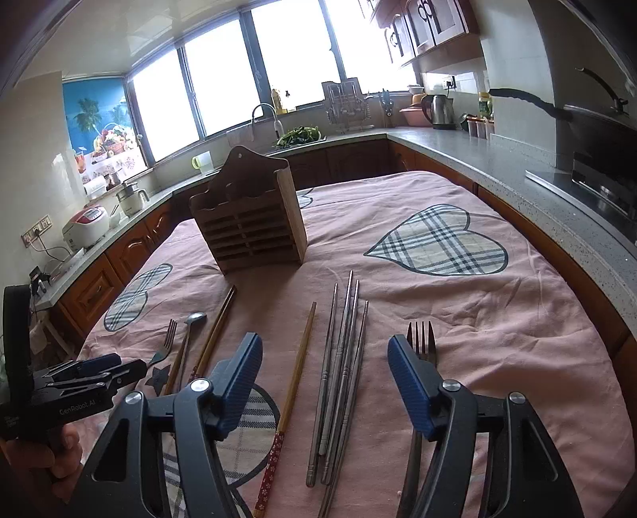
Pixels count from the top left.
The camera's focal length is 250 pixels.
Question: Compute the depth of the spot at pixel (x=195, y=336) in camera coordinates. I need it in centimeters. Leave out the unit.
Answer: 27.3

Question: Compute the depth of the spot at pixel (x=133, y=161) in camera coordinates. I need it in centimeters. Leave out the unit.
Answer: 163.6

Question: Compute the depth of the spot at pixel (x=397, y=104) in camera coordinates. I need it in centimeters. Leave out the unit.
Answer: 142.2

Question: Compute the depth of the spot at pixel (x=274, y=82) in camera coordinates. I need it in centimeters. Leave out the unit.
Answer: 155.8

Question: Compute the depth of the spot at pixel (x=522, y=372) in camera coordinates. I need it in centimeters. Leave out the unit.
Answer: 13.6

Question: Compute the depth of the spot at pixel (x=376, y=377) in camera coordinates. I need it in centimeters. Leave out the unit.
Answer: 18.6

